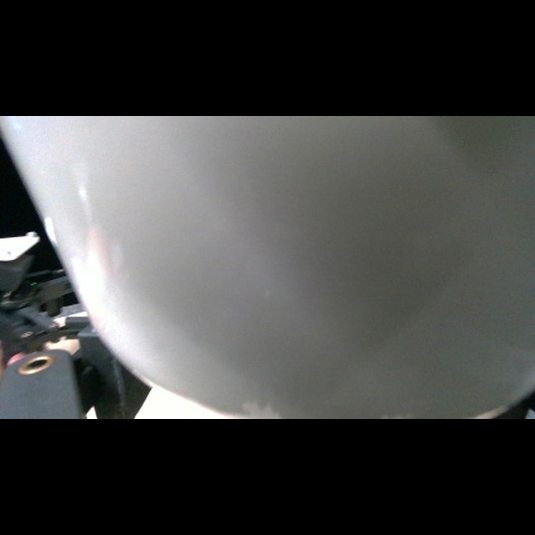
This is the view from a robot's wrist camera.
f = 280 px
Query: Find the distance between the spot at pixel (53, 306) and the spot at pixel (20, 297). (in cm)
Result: 3.5cm
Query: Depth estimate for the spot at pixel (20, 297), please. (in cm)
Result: 29.4cm
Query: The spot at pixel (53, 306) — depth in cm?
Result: 32.5cm
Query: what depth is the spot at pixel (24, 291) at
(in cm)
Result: 30.5cm
